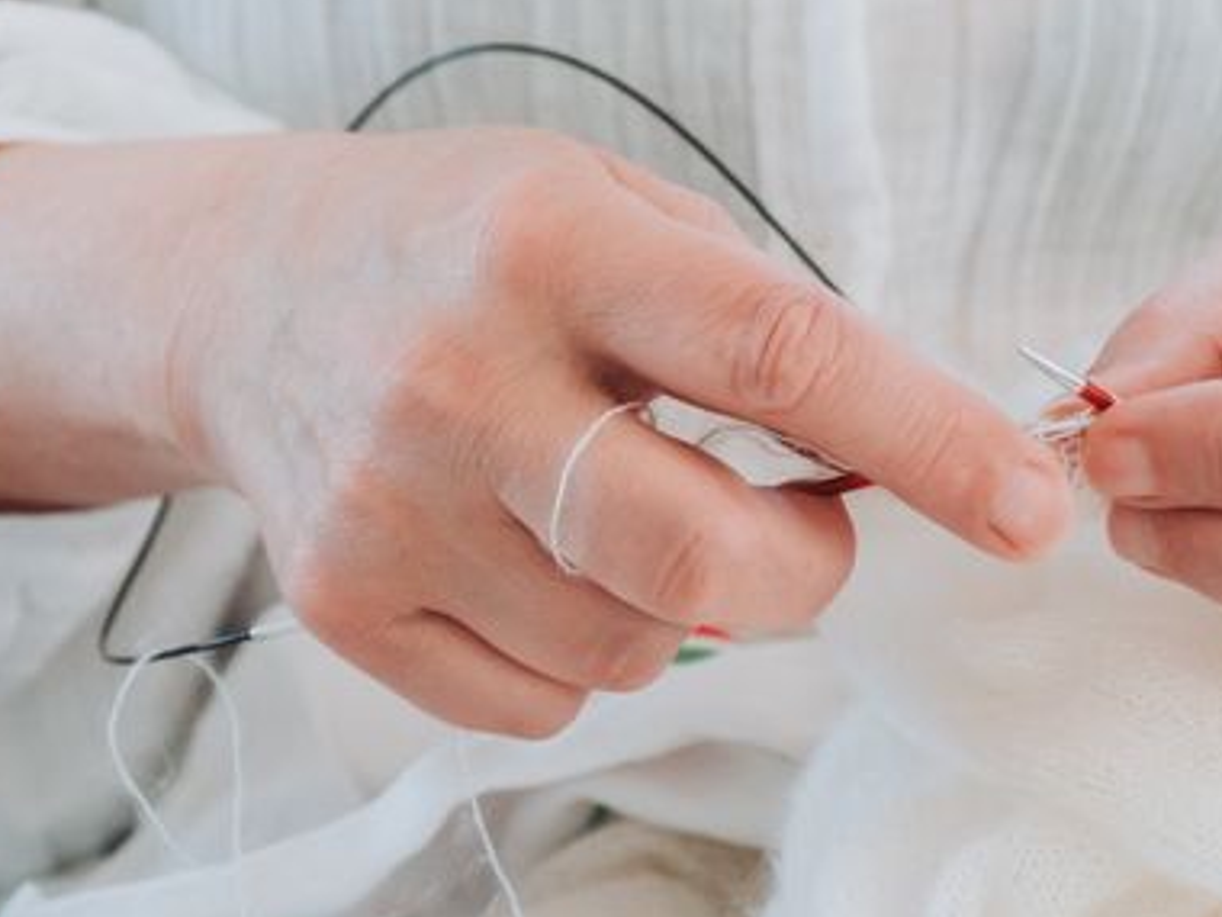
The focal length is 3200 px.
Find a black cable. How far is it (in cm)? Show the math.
Location: (361, 123)
Opposite edges: (98, 657), (638, 91)
Size in the image = √((638 − 98)² + (657 − 91)²) = 782 px
Physical size ≈ 15.0 cm
Depth = focal length × physical size ÷ size in the image = 3200 × 15.0 ÷ 782 = 61.4 cm
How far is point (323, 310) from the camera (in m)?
0.492
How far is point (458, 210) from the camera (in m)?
0.475
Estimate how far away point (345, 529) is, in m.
0.487
